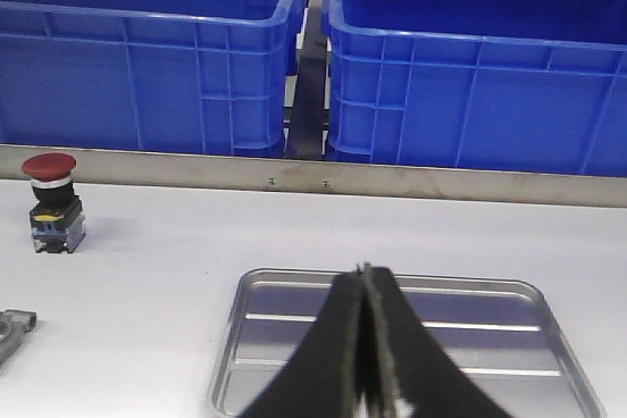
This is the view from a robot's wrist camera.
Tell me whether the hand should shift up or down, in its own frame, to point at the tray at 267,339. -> down
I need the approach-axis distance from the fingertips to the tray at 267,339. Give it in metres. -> 0.222 metres
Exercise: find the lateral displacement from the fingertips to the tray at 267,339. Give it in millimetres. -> left by 64 millimetres
